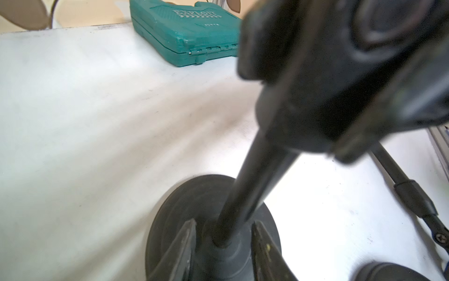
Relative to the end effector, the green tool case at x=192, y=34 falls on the left.
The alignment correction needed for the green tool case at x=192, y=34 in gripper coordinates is 5.6 centimeters to the left and 12.0 centimeters up.
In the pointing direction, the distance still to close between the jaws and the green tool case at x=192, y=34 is 26.6 centimeters.
